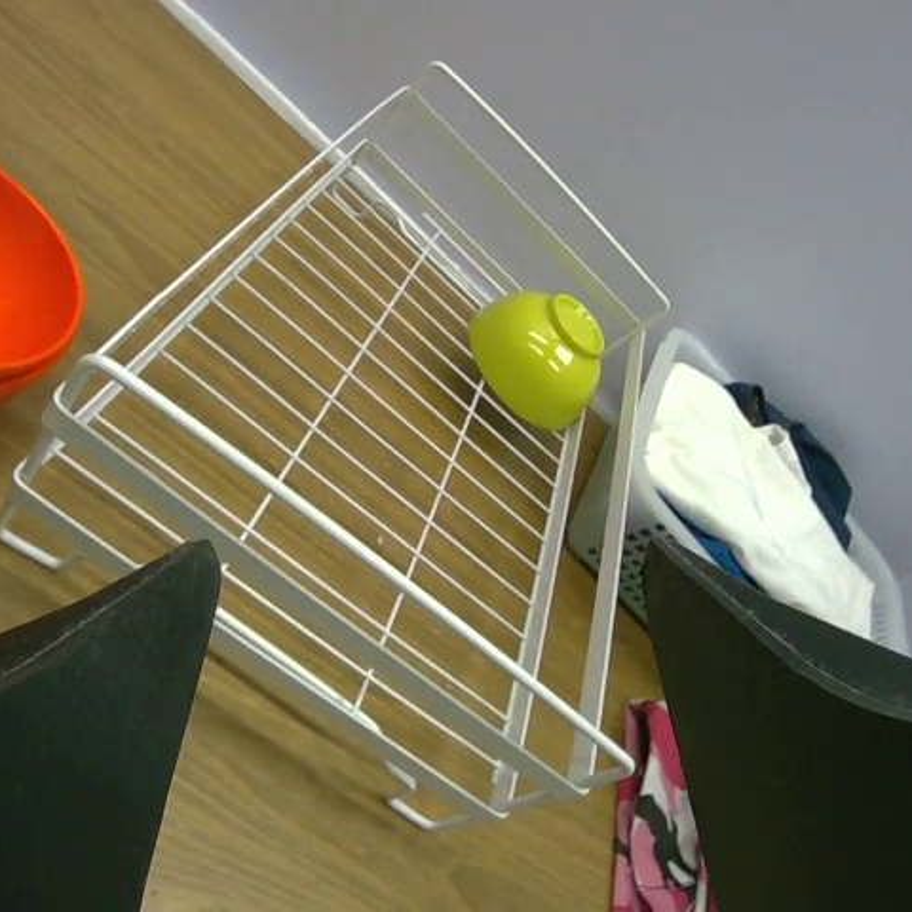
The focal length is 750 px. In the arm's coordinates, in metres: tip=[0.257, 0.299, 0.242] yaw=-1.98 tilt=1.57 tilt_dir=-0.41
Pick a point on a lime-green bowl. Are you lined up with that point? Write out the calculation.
Lime-green bowl: at (534, 341)
Spot straight below the gripper: (71, 808)
Gap right in the picture ≈ 0.185 m
Gap up in the picture ≈ 0.314 m
Picture right, in the arm's axes = (cos(yaw), sin(yaw)) = (cos(-1.98), sin(-1.98)) = (-0.398, -0.917)
Picture up, in the arm's axes = (-sin(yaw), cos(yaw)) = (0.917, -0.398)
Move = gap right × picture right + gap up × picture up = 0.185 × (-0.398, -0.917) + 0.314 × (0.917, -0.398) = (0.214, -0.295) m
Goal = tip + move = (0.257, 0.299) + (0.214, -0.295) = (0.471, 0.004) m
Length of the move = √(0.214² + (-0.295)²) = 0.364 m
Lined up (within 0.02 m)? 0.364 ≥ 0.02, so no
